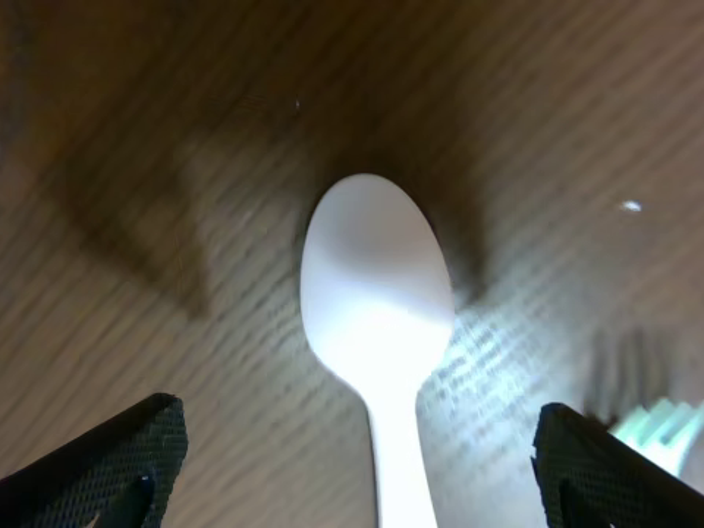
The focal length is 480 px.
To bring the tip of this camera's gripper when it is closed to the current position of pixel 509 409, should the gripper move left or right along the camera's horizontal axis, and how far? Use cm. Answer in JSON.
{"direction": "right", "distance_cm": 4.1}

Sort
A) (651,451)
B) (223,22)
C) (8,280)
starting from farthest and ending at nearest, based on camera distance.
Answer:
1. (651,451)
2. (8,280)
3. (223,22)

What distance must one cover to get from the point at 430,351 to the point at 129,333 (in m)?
0.072

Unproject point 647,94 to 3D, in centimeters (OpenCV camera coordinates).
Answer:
(5.8, -3.3, 9.2)

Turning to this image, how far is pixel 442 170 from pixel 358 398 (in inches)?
2.42

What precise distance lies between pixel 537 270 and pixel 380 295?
1.44 inches

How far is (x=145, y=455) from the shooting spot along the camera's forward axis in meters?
0.084

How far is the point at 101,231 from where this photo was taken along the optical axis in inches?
4.06

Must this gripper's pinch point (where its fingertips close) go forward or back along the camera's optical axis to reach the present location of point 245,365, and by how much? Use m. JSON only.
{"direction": "forward", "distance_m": 0.023}

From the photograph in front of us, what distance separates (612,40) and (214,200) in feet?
0.276

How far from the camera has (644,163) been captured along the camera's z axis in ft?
0.321

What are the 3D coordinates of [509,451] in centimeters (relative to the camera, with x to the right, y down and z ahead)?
(4.4, 5.2, 13.1)

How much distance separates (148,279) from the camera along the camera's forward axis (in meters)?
0.108

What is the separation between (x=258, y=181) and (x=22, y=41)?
0.162 ft

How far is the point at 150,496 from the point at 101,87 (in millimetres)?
77

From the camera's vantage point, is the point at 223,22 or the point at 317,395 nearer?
the point at 223,22

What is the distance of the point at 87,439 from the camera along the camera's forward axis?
7.8cm

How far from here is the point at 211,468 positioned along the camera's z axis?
0.132 metres

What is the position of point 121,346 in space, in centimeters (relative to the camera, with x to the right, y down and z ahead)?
(-5.6, 2.0, 11.6)

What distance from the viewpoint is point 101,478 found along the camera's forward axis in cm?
7.0

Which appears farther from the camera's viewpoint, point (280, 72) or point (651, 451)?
point (651, 451)

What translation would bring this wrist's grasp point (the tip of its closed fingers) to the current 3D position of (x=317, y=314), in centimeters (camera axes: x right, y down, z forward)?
(-0.9, -2.3, 1.4)

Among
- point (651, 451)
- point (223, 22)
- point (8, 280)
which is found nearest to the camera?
point (223, 22)

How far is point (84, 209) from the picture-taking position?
0.101 m

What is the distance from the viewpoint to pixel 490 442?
0.130 meters

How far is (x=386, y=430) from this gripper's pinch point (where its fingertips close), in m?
0.034

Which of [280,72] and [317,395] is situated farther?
[317,395]
